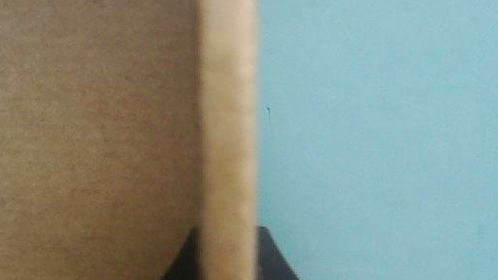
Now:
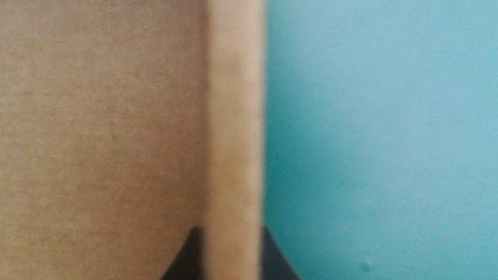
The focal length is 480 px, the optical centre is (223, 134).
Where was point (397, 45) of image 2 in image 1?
[283, 204]
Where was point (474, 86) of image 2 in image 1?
[329, 239]
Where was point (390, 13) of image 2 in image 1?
[281, 183]
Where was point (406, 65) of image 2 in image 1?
[288, 219]
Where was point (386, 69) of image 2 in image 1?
[275, 219]
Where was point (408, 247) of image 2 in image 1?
out of view
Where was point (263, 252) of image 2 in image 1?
on the gripper
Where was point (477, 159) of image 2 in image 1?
out of view
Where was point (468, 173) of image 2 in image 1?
out of view
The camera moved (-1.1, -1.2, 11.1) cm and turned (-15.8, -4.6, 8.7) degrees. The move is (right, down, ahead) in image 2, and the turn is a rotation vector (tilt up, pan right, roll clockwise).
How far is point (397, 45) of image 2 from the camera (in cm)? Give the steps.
In image 1: (283, 204)
Lens distortion: small
Without the rotation = (283, 204) rotated by (15.8, 4.6, -8.7) degrees = (323, 58)
Shift in x = 323 - 397 = -74 px
Pixels from centre = 323 - 223 = 100 px
Depth = (focal length · move right - pixels from centre · move ahead) / shift = (480 · (-1.1) - 100 · 11.1) / (-74) = (-528 - 1110) / (-74) = -1638 / (-74) = 22.1 cm
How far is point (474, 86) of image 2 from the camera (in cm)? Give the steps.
In image 1: (329, 239)
Lens distortion: small
Without the rotation = (329, 239) rotated by (15.8, 4.6, -8.7) degrees = (373, 86)
Shift in x = 373 - 474 = -101 px
Pixels from centre = 373 - 223 = 150 px
Depth = (focal length · move right - pixels from centre · move ahead) / shift = (480 · (-1.1) - 150 · 11.1) / (-101) = (-528 - 1665) / (-101) = -2193 / (-101) = 21.7 cm
